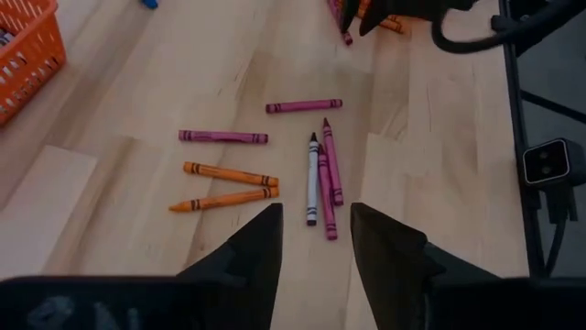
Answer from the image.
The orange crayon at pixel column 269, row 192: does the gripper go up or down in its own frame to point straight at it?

down

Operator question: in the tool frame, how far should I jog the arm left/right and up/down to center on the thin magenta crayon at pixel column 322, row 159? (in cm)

right 1.6 centimeters; down 3.5 centimeters

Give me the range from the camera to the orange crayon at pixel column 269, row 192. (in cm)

roughly 26.3 centimeters

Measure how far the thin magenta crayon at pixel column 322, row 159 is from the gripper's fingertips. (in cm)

roughly 18.1 centimeters

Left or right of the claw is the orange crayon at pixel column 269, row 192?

left

